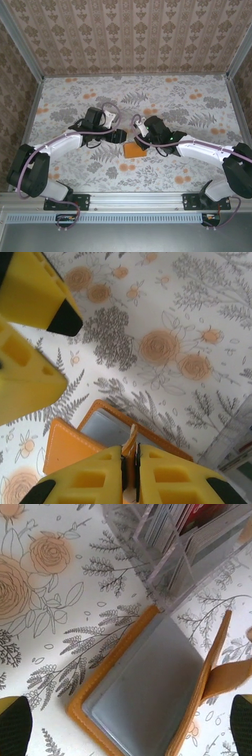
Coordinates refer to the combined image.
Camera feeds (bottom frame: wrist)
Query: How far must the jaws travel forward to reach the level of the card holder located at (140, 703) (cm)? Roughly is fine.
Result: I'd say 6 centimeters.
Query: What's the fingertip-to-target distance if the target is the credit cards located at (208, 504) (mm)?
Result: 150 millimeters away.
